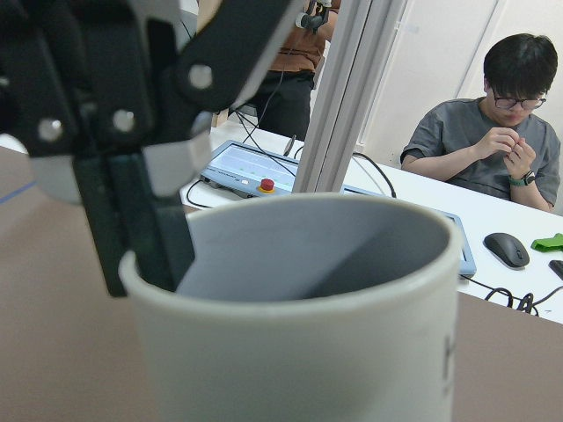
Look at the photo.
(1) What distance separates the spot at pixel (258, 16) from the spot at pixel (119, 76)? (in mm) Answer in JSON.
Solution: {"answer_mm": 36}
(2) If I'm looking through this camera, how far away is the spot at pixel (519, 390)? (in mm) Answer in JSON.
Solution: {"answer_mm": 452}
(3) Please tell me the depth of the spot at pixel (119, 76) as seen from the camera. (in mm) Answer in JSON.
Solution: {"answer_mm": 97}
(4) how far the spot at pixel (519, 390) from the spot at pixel (508, 166)
(in mm) Answer in JSON.
Solution: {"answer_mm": 946}
(5) camera to the spot at pixel (508, 166) distance pls
(in mm) Answer in JSON.
Solution: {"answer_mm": 1232}
